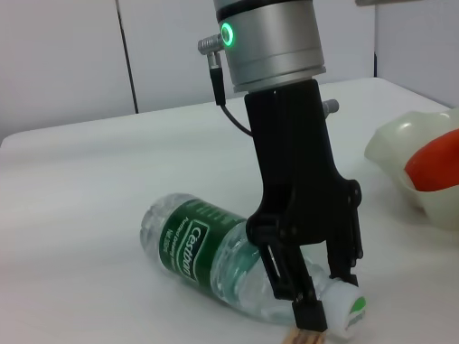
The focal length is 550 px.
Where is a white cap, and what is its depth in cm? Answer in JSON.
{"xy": [343, 302], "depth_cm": 33.3}
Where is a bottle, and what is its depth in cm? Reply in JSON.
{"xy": [195, 239], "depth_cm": 37.9}
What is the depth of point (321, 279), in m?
0.345
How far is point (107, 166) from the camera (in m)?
0.656
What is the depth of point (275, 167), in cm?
29.5
